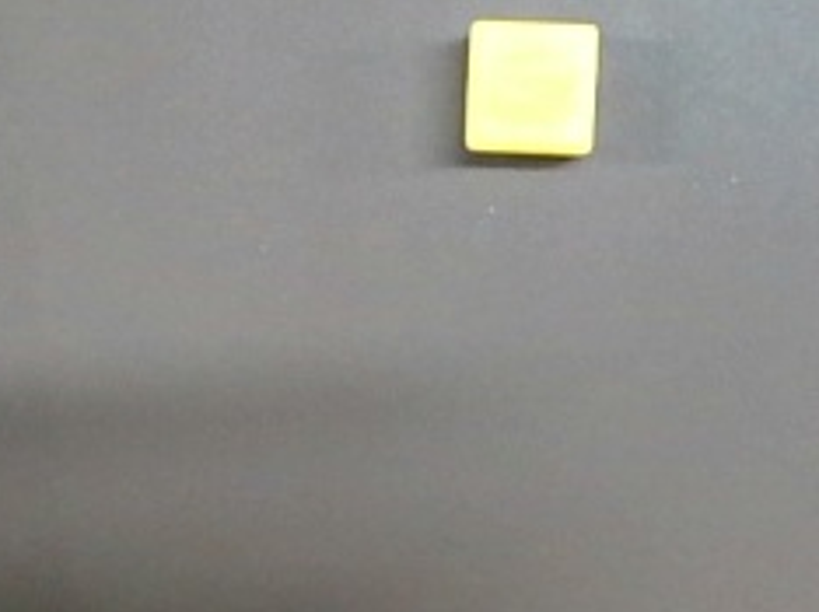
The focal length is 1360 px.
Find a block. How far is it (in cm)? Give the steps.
Position in the image: (533, 85)
Edges: (530, 19), (530, 162)
Span in pixels = 162 - 19 = 143 px
True span ≈ 5.5 cm
Distance from the camera = focal length · true span / span in pixels = 1360 · 5.5 / 143 = 52.3 cm
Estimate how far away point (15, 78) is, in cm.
57.9
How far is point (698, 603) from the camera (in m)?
0.627
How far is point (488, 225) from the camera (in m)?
0.589
